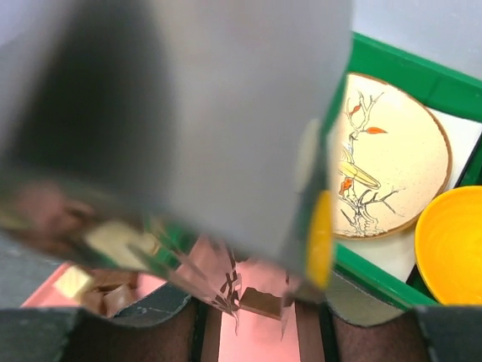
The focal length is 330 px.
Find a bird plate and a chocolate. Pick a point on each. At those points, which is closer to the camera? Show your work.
Bird plate: pixel (393, 148), depth ~ 33.7 cm
Chocolate: pixel (122, 297), depth ~ 27.9 cm
Comparison: 27.9 < 33.7
Closer to the camera: chocolate
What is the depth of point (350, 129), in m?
0.351
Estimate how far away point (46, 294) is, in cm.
29.4
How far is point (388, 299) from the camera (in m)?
0.255
